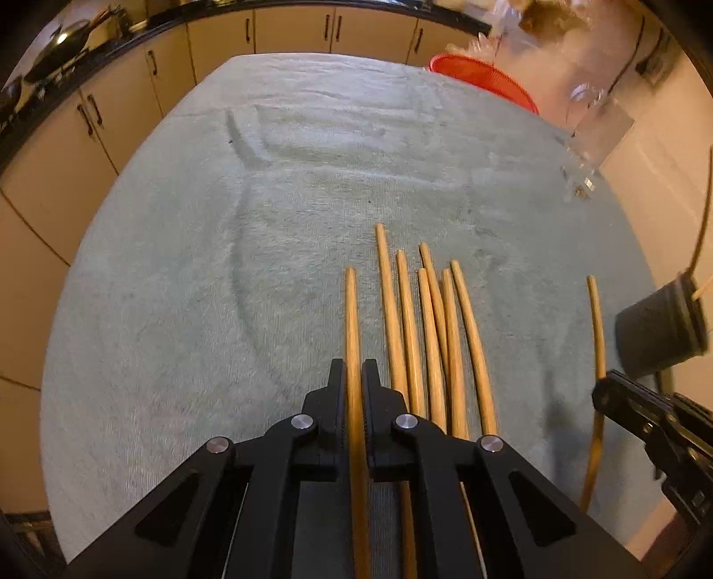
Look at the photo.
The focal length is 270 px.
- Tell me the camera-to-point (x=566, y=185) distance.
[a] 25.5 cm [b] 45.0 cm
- [a] 25.5 cm
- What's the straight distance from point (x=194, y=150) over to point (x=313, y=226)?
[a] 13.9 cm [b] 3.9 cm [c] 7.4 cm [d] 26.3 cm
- [a] 13.9 cm
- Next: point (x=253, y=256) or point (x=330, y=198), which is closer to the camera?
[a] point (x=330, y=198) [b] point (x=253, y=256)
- [b] point (x=253, y=256)
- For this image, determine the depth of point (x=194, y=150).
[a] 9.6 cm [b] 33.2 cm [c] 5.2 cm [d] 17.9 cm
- [d] 17.9 cm
